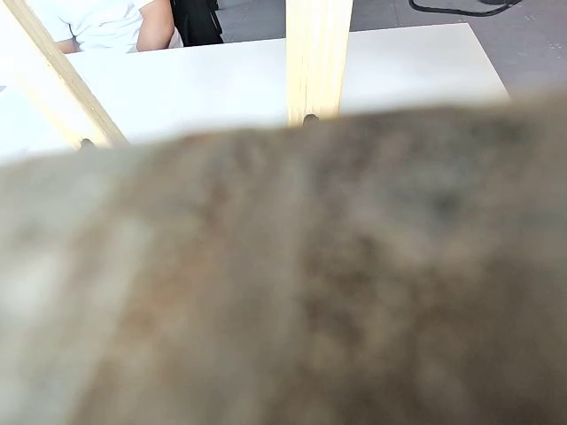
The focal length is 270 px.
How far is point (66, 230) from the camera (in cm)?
6.7
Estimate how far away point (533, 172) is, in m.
0.06
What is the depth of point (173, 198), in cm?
6.8
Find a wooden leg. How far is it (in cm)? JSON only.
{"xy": [317, 24], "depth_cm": 8.7}
